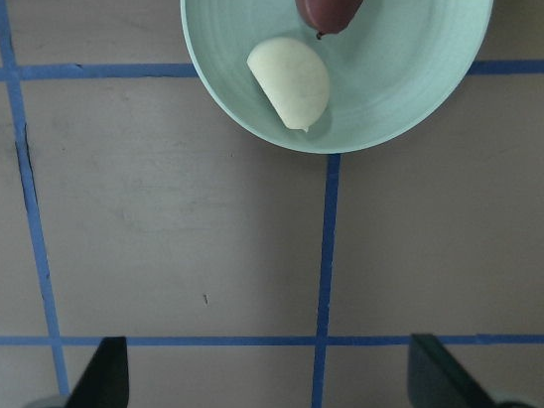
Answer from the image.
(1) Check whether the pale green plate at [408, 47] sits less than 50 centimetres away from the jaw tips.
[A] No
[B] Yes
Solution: [B]
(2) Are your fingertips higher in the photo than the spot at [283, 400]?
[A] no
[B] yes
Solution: [B]
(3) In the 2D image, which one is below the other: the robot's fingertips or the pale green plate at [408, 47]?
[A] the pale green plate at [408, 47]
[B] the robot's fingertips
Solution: [B]
